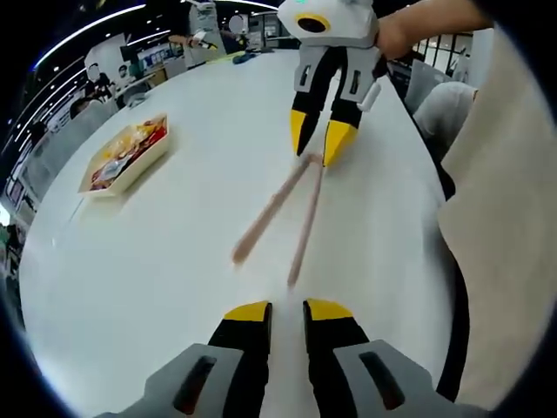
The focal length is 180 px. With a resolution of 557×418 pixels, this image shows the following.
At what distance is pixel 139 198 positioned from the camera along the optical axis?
0.182m

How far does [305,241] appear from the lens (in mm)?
150

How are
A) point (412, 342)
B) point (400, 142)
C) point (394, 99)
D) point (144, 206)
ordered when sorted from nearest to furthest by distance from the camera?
point (412, 342), point (144, 206), point (400, 142), point (394, 99)

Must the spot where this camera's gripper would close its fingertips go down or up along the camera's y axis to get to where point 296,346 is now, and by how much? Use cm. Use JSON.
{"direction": "down", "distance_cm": 4.0}

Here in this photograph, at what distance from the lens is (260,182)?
0.188 m

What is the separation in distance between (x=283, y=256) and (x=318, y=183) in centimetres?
8.7

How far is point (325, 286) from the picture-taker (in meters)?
0.129

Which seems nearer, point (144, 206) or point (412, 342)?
point (412, 342)

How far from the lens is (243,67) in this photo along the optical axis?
0.588m

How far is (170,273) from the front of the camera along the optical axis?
5.24 inches

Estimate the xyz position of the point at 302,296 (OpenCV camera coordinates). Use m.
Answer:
(0.014, 0.059, 0.125)

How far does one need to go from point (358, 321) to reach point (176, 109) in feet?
1.702

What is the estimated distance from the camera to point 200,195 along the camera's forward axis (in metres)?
0.180

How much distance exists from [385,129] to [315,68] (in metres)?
0.190

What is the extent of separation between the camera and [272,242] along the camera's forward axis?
5.92 inches

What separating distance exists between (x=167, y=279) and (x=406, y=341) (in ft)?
0.678

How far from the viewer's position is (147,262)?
0.450 ft

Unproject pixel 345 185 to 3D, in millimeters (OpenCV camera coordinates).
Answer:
(66, -32, 185)

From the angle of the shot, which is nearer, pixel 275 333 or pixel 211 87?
pixel 275 333

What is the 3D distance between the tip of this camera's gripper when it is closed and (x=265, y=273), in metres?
0.017

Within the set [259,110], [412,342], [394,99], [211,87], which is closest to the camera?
[412,342]

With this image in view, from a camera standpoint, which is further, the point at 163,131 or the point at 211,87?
the point at 211,87

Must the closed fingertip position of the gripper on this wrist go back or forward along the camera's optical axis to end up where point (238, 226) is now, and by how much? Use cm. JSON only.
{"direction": "forward", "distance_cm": 3.5}

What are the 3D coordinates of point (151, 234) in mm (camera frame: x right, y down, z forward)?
(-134, 20, 154)

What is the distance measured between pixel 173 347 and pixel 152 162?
240mm

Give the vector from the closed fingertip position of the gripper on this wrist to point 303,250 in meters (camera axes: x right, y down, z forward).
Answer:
(0.019, -0.022, 0.022)
